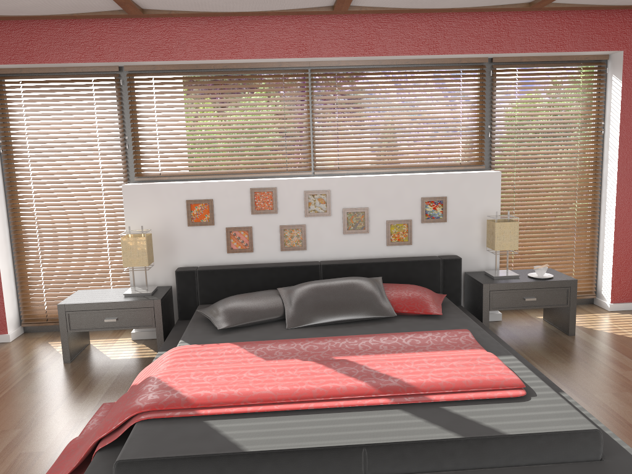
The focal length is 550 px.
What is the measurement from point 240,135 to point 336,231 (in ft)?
3.57

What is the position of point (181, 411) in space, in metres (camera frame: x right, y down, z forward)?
(-0.57, 0.74, 2.32)

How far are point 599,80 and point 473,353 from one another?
2.96 m

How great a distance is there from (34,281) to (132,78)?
1837 millimetres

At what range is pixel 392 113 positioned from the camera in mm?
4416

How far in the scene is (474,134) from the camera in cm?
447

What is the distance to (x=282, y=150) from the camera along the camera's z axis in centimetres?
441

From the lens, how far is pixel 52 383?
11.4 feet

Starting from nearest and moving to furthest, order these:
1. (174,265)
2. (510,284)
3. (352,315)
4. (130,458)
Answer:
(130,458), (352,315), (510,284), (174,265)

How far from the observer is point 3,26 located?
3.96 m

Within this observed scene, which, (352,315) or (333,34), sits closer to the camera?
(352,315)

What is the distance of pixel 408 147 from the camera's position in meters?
4.47

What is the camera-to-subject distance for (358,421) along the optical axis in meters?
2.23

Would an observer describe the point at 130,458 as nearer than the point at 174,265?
Yes

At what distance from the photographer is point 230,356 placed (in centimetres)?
291

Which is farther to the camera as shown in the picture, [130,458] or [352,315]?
[352,315]

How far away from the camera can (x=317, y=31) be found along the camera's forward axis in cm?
411

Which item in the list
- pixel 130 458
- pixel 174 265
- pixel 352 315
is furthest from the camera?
pixel 174 265

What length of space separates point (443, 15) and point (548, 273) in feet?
6.91

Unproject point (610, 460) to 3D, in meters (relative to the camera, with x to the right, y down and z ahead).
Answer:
(1.13, 0.86, 2.11)

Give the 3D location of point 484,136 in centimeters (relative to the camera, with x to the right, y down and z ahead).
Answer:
(139, -83, 452)

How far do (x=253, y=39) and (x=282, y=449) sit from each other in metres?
3.07

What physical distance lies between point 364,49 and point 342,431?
2978mm
